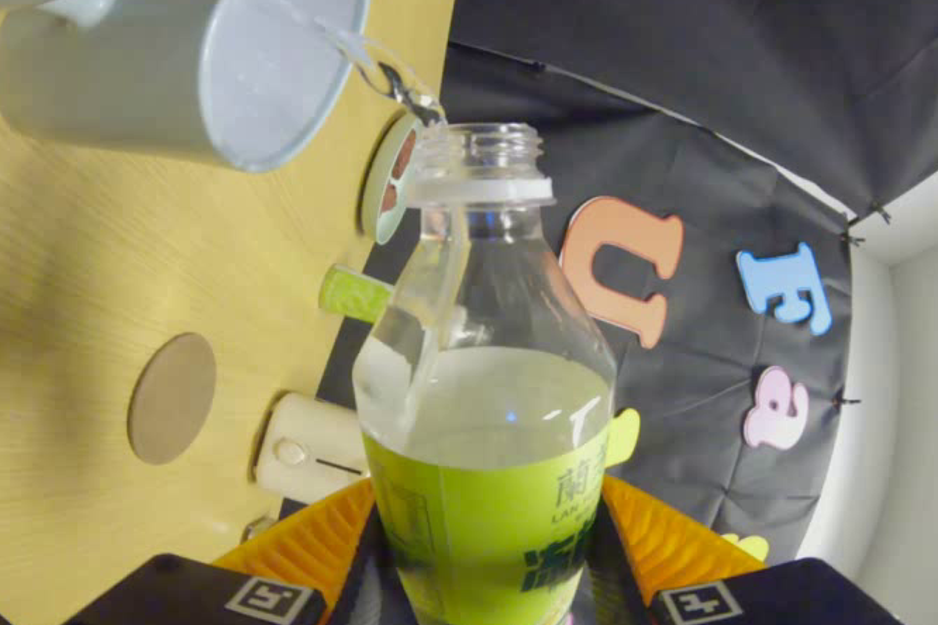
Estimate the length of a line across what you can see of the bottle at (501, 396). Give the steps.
Physical size ~ 6.0 cm
Edges: (355, 396), (611, 396)
Size in the image = 611 - 355 = 256 px
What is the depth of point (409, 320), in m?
0.10
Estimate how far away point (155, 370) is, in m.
0.24
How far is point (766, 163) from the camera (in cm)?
108.8
